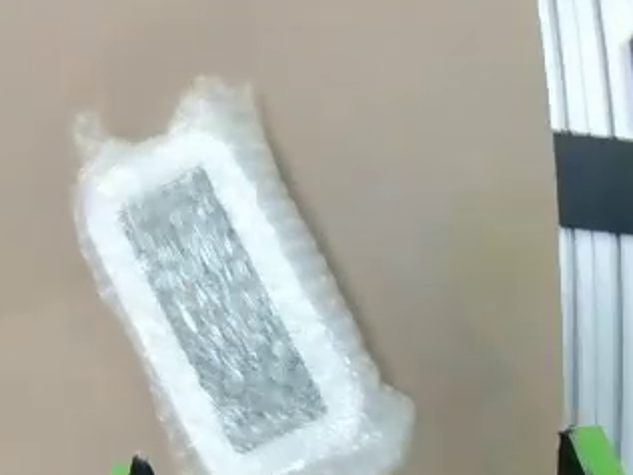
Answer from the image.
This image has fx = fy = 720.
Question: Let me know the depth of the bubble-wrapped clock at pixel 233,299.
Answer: 0.27 m

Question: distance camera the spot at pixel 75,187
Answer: 0.33 m

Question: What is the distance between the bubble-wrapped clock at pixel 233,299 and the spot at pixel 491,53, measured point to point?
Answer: 0.16 m

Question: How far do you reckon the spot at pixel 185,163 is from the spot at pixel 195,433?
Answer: 0.11 m

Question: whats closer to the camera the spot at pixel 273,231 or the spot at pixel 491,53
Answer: the spot at pixel 273,231

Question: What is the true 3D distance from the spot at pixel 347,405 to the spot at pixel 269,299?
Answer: 0.05 m

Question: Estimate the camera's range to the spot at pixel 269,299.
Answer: 0.27 m

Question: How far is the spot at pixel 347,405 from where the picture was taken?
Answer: 0.27 m

